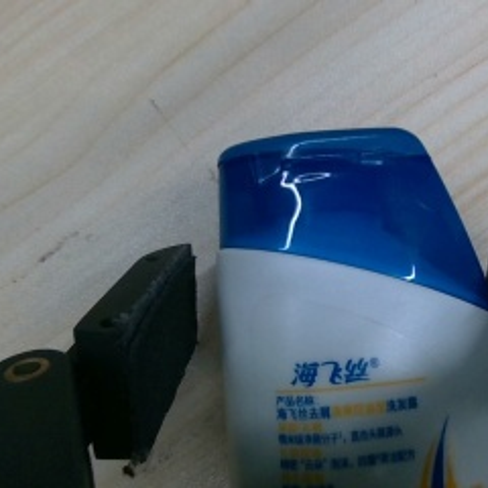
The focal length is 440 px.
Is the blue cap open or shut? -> Shut
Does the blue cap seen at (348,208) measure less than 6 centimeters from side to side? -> yes
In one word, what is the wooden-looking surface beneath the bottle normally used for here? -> Support
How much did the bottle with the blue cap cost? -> I can't tell its price from the photo.
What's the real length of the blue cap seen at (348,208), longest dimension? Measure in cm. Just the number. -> 4.5
